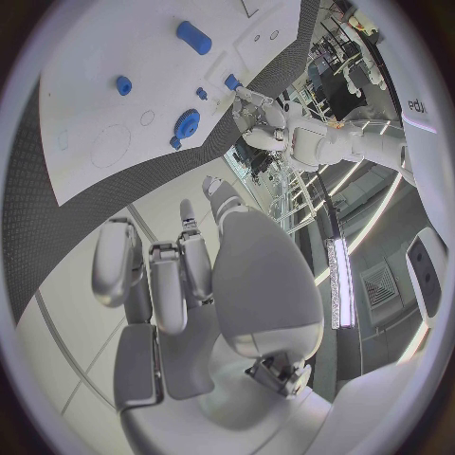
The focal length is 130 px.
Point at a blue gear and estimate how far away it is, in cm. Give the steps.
Position in the image: (187, 125)
Endpoints: (178, 138), (197, 110)
Size in the image = √((197 − 178)² + (138 − 110)²) = 34 px
Real size ≈ 5.9 cm
Depth = focal length × real size ÷ size in the image = 130 × 5.9 ÷ 34 = 22.6 cm
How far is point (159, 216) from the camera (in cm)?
104.5
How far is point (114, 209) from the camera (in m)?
0.245
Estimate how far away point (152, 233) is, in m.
0.981
